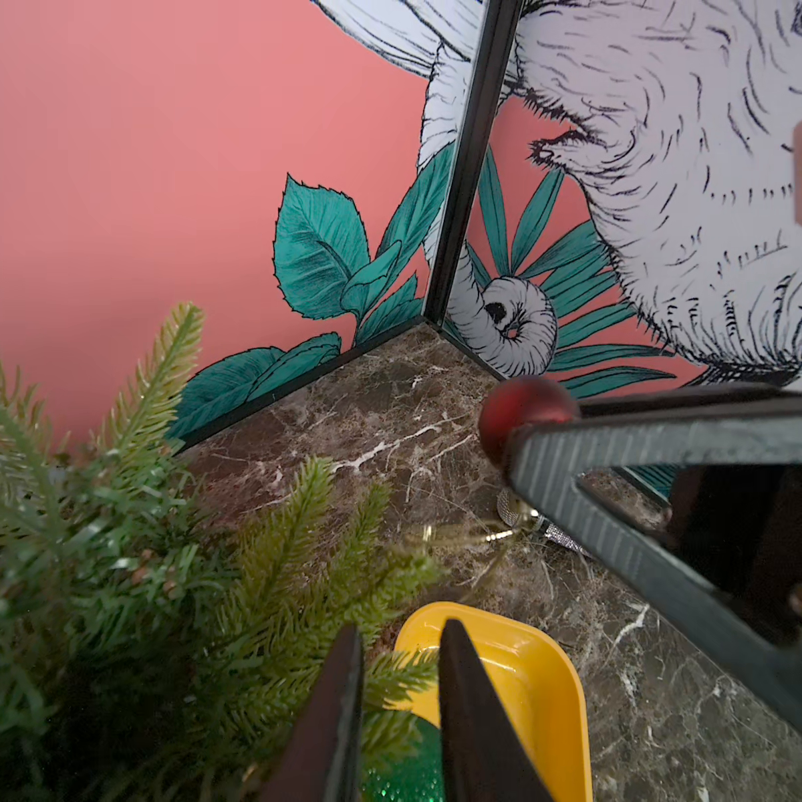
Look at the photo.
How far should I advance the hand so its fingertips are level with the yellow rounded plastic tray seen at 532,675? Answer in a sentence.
The approach depth from the fingertips to the yellow rounded plastic tray seen at 532,675 is about 200 mm.

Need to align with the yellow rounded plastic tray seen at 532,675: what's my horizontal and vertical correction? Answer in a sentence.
To face the yellow rounded plastic tray seen at 532,675 head-on, the hand should translate 125 mm right and 326 mm down.

